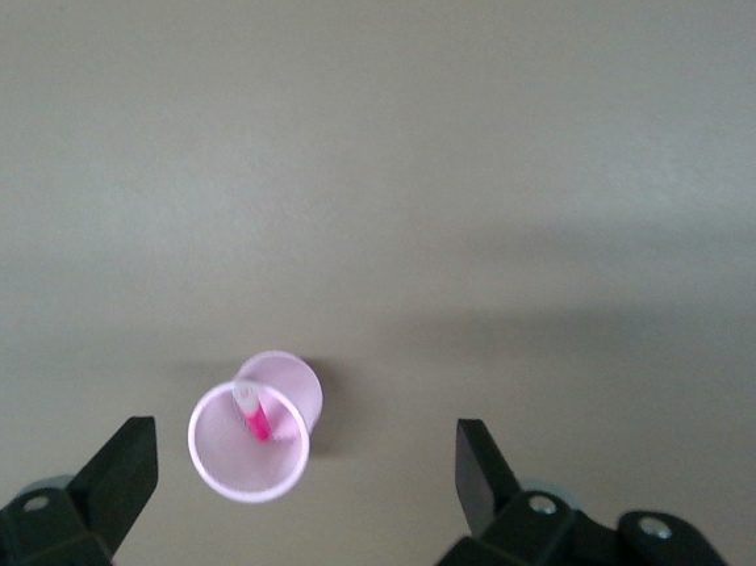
Still short of the pink cup at (249,470) after the jaws advance 55 cm straight ahead? Answer: nope
Still short of the pink marker at (246,395) after the jaws advance 30 cm straight ahead? Answer: nope
Need to align with the pink cup at (249,470): what's my horizontal and vertical correction? Roughly is fine. Answer: 6 cm to the left and 13 cm down
Gripper needs to go left or right to reach the pink marker at (246,395)? Answer: left
